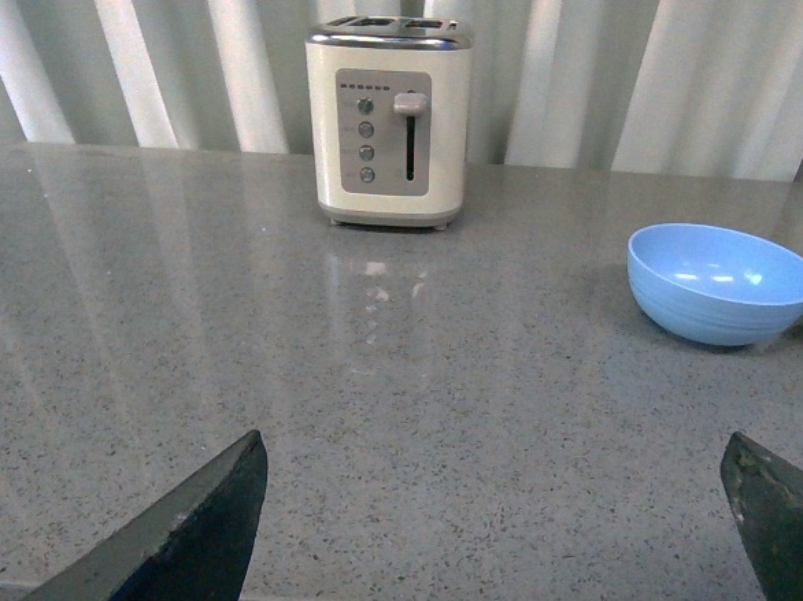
[request] What side-to-side motion aligns the claw with the blue bowl at (714, 267)?
A) right by 8.8 inches
B) left by 8.8 inches
[reply] A
[request] If we only count the gripper's forward direction, how far is the blue bowl at (714, 267) from the fingertips?
A) 3.4 inches
B) 1.7 inches
C) 13.7 inches
D) 6.8 inches
[reply] C
